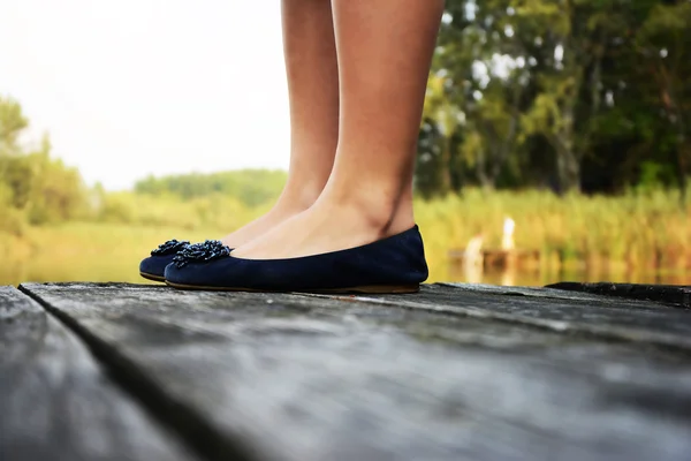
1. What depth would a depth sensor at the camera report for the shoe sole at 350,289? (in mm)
Around 1051 millimeters.
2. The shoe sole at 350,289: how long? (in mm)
Around 245 millimeters.
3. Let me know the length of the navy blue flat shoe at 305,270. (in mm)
Around 250 millimeters.
